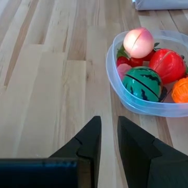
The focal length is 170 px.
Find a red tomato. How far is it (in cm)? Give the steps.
Position in the image: (167, 64)
Edges: (156, 51), (179, 78)
Apparent size = √((179 - 156)² + (78 - 51)²) = 35 px
Physical size ≈ 5.7 cm
Depth = focal length × physical size / apparent size = 170 × 5.7 / 35 = 27.7 cm
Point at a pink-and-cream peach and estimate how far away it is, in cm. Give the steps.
Position in the image: (138, 43)
Edges: (126, 51), (151, 34)
Apparent size = √((151 - 126)² + (51 - 34)²) = 30 px
Physical size ≈ 5.2 cm
Depth = focal length × physical size / apparent size = 170 × 5.2 / 30 = 29.5 cm
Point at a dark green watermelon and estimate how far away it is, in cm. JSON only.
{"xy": [142, 84], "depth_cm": 23.7}
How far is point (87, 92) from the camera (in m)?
0.291
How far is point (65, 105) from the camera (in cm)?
27.5
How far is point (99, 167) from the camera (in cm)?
22.4
